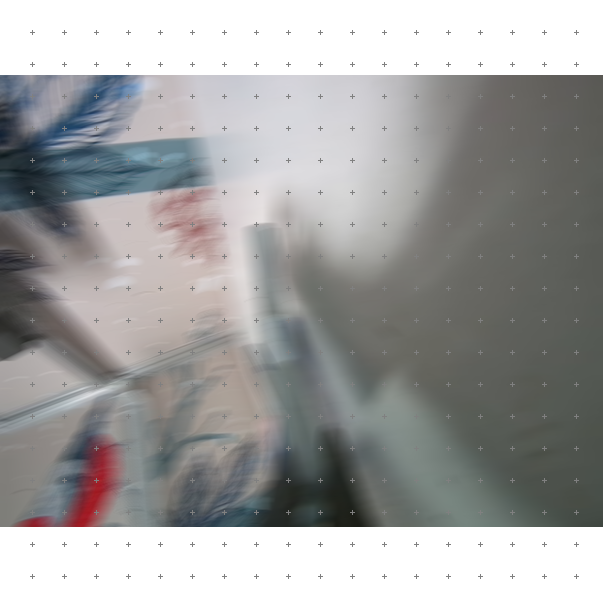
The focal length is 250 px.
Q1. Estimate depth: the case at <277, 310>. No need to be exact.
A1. Around 5 inches.

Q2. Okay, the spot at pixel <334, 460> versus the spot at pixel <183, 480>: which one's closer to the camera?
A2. The spot at pixel <334, 460>.

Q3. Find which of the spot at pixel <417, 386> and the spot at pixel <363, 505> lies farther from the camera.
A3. The spot at pixel <417, 386>.

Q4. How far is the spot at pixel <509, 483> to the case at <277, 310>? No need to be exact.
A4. Around 4 inches.

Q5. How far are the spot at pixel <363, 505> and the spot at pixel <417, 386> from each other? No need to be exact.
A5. Around 2 inches.

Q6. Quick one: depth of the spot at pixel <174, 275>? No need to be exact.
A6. Around 26 inches.

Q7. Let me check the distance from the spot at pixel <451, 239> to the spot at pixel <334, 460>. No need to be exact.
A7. Around 3 inches.

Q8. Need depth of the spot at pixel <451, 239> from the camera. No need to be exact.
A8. Around 3 inches.

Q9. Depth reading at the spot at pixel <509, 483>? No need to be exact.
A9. Around 3 inches.

